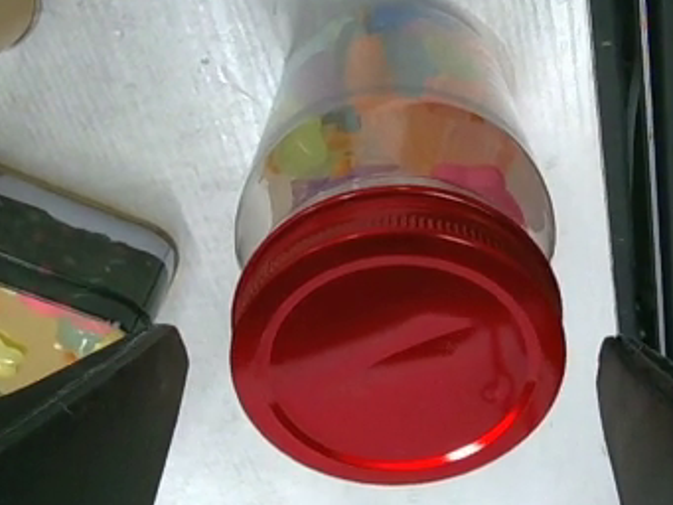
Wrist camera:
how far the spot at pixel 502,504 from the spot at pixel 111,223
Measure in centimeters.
Just about 21.6 centimeters.
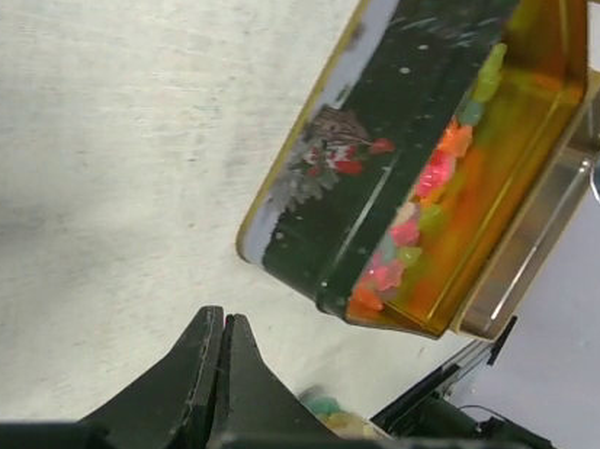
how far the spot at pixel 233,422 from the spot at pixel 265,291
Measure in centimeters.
Just about 19.5 centimeters.
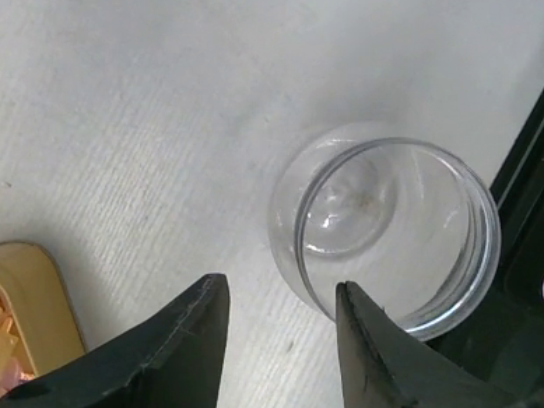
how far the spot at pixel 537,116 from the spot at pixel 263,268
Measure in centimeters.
Just about 16.5 centimeters.
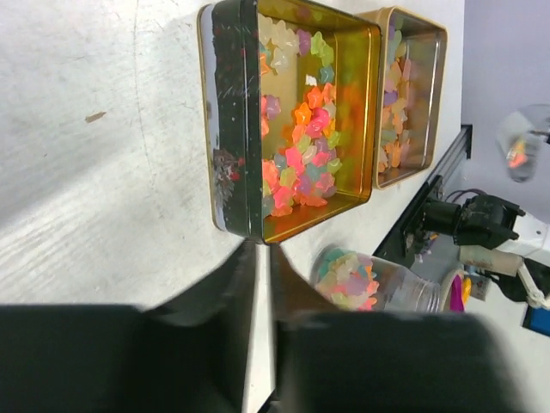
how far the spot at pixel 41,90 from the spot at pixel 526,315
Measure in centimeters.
Just about 306.3 centimeters.
